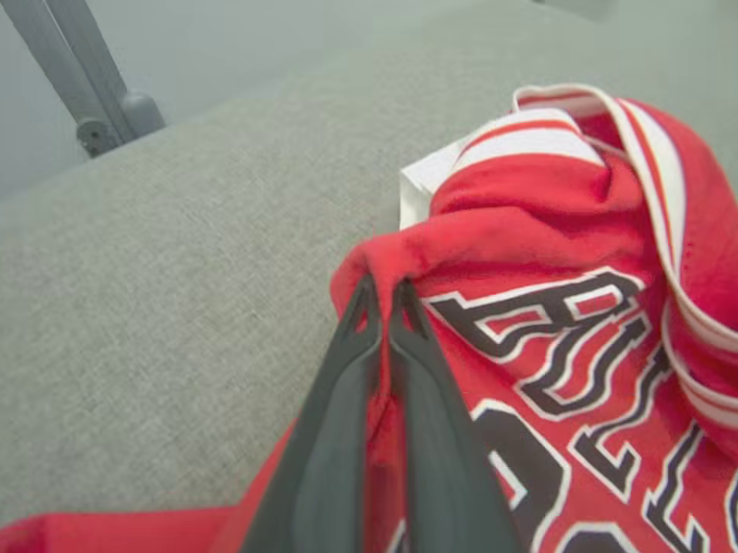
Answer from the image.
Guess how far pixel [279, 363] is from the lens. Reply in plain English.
Pixel [279, 363] is at a depth of 12.6 cm.
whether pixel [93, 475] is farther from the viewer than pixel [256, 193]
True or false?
false
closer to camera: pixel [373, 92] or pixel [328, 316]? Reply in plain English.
Checking pixel [373, 92] against pixel [328, 316], the one with less depth is pixel [328, 316].
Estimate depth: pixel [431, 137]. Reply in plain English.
The z-distance from the camera to pixel [431, 137] is 21.4 cm.
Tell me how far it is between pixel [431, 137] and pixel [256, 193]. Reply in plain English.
The 3D distance between pixel [431, 137] and pixel [256, 193] comes to 10.8 cm.
